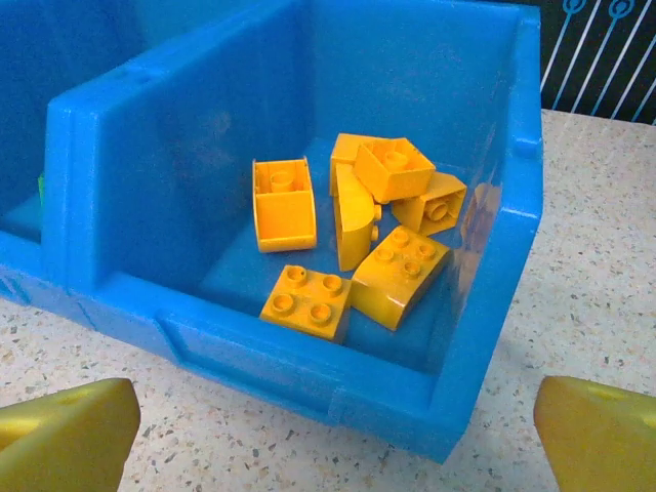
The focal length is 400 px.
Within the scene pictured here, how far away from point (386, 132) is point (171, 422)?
0.235 metres

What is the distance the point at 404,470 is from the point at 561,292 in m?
0.138

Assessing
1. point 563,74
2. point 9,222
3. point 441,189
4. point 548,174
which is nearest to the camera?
point 441,189

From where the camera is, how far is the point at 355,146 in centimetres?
26.4

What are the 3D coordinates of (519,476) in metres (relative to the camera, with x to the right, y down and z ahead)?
(0.076, 0.091, 0.160)

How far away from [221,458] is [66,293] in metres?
0.090

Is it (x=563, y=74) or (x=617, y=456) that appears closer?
(x=617, y=456)

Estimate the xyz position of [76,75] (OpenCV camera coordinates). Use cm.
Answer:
(-19.1, -13.2, 30.0)

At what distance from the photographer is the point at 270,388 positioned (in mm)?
151

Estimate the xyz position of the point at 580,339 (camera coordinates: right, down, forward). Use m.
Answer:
(0.130, 0.046, 0.206)

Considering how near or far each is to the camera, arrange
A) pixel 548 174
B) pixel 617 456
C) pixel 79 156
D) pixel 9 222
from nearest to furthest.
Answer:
pixel 617 456, pixel 79 156, pixel 9 222, pixel 548 174

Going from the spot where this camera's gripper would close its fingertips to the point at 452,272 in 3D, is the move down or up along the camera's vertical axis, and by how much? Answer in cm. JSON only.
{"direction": "up", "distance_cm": 2.4}

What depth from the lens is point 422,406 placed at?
12.3 centimetres

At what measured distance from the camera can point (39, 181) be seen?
25.9 cm

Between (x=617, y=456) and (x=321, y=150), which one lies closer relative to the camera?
(x=617, y=456)

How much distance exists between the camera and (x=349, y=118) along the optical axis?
30.4 centimetres

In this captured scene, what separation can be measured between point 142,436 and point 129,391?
0.096 metres

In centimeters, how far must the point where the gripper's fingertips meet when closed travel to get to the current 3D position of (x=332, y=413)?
5.5

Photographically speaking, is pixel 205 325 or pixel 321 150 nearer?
pixel 205 325

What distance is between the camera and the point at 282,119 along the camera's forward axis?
26.7cm

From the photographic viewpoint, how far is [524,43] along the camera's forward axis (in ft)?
0.629

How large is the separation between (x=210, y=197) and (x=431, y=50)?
0.167 meters

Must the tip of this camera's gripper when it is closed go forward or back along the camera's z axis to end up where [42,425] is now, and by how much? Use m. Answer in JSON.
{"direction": "back", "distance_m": 0.025}

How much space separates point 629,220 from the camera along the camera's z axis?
0.897ft

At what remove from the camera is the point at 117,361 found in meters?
0.193

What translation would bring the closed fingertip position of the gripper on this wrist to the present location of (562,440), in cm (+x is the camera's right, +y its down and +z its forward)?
(4.8, 0.6, -0.9)

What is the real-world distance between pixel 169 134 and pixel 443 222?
165mm
